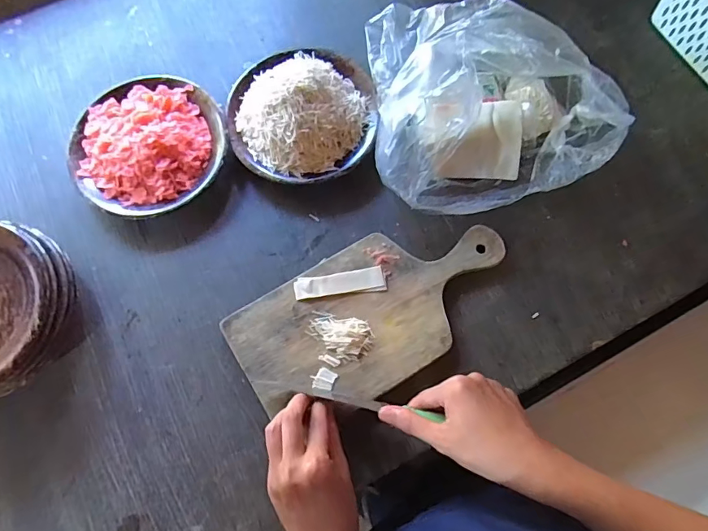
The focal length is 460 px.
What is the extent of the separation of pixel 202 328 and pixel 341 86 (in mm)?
333

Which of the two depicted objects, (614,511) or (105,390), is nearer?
(614,511)

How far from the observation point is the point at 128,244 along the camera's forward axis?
544 millimetres

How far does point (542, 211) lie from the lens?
0.543 m

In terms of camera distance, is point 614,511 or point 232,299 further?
point 232,299

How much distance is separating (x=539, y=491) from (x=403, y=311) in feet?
0.711

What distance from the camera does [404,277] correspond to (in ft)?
1.686

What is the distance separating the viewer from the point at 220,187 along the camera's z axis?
0.553 m

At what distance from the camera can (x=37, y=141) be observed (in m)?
0.589

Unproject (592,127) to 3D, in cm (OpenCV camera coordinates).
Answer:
(27.7, -16.0, 52.7)

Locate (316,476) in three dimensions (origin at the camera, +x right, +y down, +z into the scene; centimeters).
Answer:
(-3.2, 18.0, 38.7)

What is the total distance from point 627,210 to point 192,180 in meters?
0.519

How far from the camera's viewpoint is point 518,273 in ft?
1.710

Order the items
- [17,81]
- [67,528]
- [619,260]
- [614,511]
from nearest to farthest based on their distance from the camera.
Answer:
[614,511], [67,528], [619,260], [17,81]

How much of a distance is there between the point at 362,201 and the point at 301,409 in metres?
0.257

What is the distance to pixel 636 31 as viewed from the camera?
2.037ft

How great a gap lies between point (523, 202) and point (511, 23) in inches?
7.53

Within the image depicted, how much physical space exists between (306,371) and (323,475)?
0.120 metres

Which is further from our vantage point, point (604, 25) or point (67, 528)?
point (604, 25)

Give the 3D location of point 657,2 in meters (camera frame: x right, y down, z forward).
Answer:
(0.412, -0.358, 0.620)

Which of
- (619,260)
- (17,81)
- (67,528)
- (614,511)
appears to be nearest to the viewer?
(614,511)

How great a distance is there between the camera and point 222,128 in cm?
56.6

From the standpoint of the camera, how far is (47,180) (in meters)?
0.572
